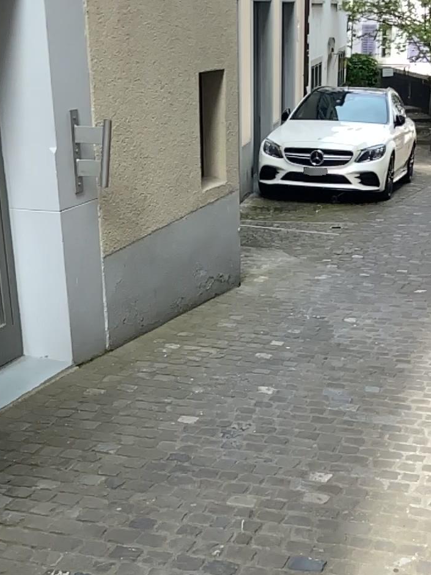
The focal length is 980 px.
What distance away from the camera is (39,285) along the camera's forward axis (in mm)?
4951

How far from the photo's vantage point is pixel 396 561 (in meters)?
3.09

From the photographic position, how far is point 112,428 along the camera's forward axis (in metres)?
4.25

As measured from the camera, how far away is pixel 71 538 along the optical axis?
127 inches

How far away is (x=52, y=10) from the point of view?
4772 mm

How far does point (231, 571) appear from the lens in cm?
302

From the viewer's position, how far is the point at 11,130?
187 inches

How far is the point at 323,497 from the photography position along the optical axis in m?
3.56
